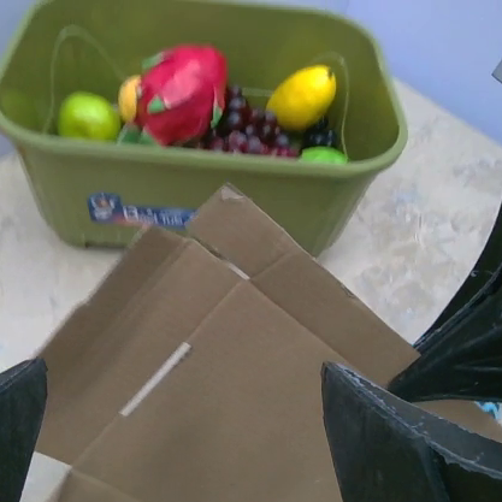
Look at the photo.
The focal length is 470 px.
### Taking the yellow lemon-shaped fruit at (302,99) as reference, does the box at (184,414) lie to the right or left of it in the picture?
left

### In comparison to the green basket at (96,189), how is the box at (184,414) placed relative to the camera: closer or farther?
closer

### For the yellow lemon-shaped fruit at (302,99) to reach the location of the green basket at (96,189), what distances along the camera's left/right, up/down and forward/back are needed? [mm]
left by 212 millimeters, down by 131 millimeters, back by 116 millimeters

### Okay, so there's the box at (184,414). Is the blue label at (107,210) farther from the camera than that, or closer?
farther

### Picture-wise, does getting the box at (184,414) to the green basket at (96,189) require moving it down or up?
up

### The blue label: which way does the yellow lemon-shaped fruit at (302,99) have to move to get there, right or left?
left

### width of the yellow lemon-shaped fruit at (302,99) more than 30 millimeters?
yes

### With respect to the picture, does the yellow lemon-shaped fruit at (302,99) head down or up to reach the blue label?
down

